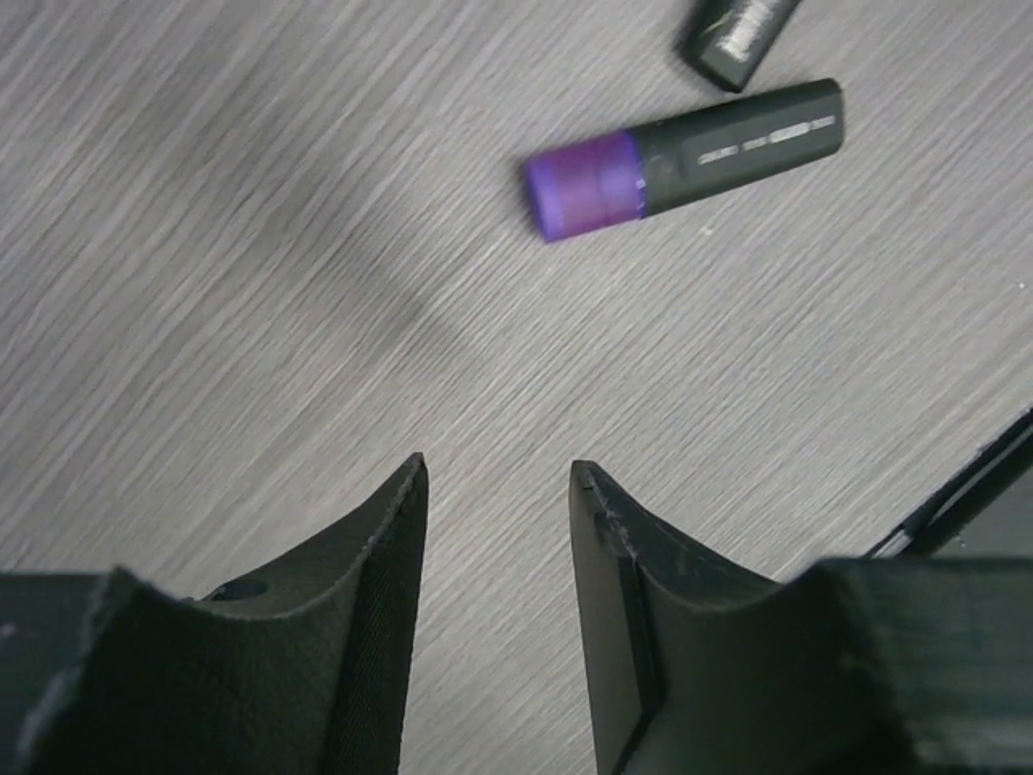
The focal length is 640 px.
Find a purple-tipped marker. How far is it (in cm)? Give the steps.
Pixel: (643, 170)
Edges: (678, 117), (700, 198)
Apparent size = √((700 - 678)² + (198 - 117)²) = 84 px
Physical size ≈ 2.5 cm
Distance = focal length · physical size / apparent size = 640 · 2.5 / 84 = 19.0 cm
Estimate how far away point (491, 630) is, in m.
0.261
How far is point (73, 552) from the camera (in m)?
0.212
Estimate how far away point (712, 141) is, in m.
0.193
